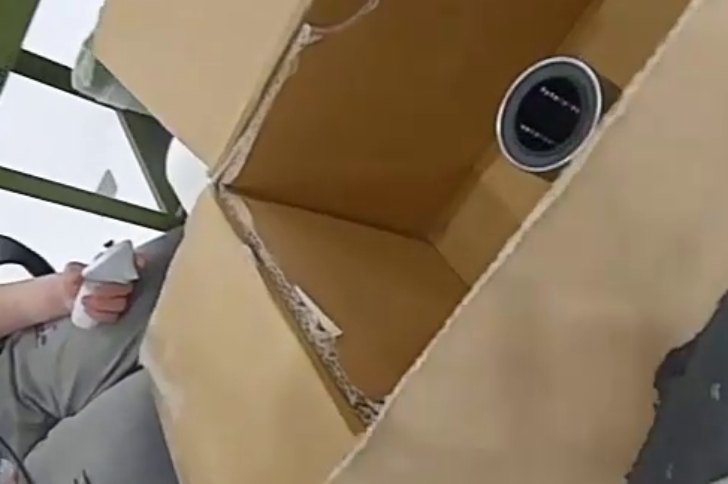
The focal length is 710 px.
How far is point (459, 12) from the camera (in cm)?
34.4
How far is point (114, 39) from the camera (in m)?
0.384
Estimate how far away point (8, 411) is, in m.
0.885
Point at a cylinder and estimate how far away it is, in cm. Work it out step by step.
Position in the image: (555, 106)
Opposite edges: (516, 164), (584, 63)
Span in pixels = sqrt((584 - 516)^2 + (164 - 63)^2) = 122 px
True span: about 5.1 cm
Depth = focal length * true span / span in pixels = 710 * 5.1 / 122 = 29.7 cm
